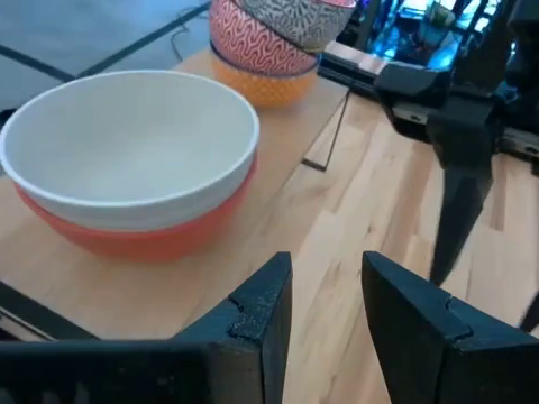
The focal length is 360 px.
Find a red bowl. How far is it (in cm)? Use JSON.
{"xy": [252, 46], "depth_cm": 34.3}
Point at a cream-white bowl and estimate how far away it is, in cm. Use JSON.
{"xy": [127, 147], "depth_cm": 30.3}
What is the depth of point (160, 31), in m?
2.288
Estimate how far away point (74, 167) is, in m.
0.268
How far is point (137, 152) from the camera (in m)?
0.307
